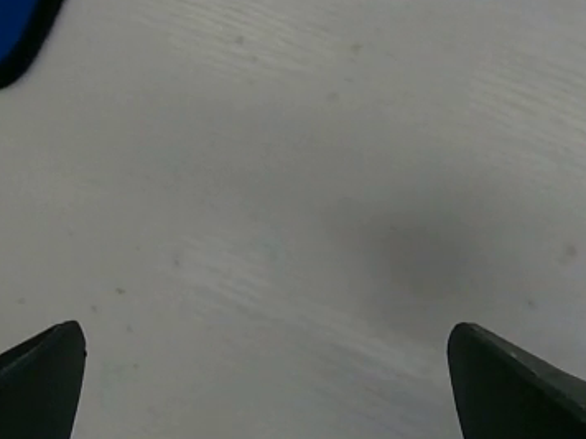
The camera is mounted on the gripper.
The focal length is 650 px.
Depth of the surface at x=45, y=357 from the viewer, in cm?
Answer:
11.6cm
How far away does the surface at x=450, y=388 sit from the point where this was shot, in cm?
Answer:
23.2cm
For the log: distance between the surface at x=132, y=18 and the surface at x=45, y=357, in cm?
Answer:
17.4cm
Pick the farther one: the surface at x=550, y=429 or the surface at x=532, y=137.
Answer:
The surface at x=532, y=137
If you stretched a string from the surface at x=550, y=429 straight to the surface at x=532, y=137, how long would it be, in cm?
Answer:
14.5cm
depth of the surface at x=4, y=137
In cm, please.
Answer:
27.5cm
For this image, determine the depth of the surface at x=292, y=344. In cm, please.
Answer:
24.7cm
